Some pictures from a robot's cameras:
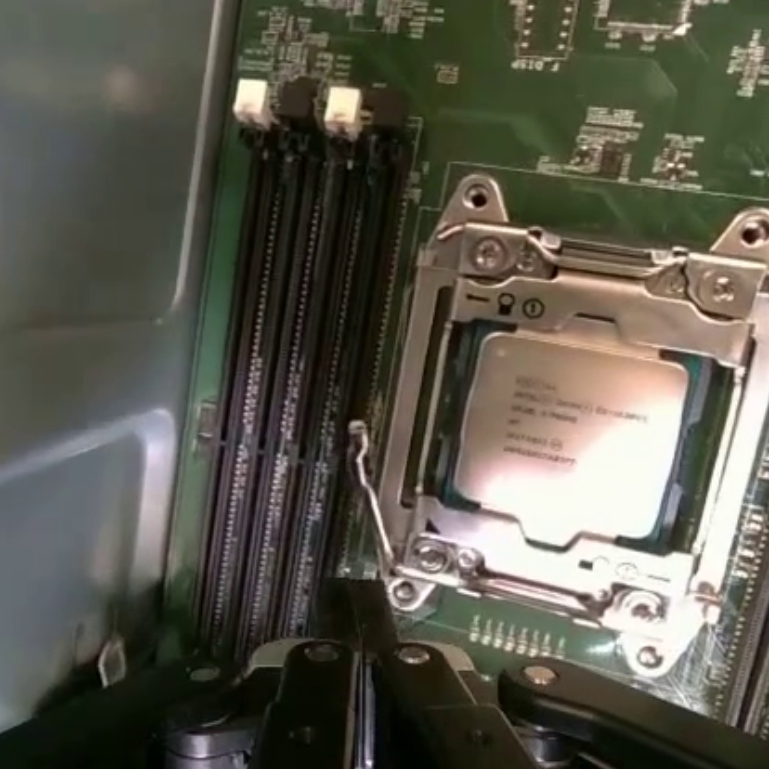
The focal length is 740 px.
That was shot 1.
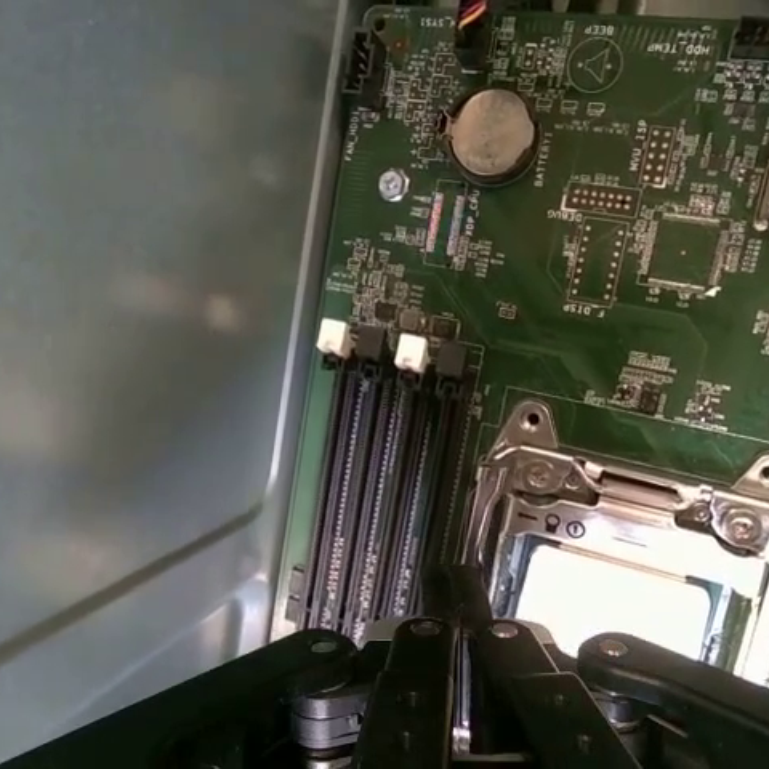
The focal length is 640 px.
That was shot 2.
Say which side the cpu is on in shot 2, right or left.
right

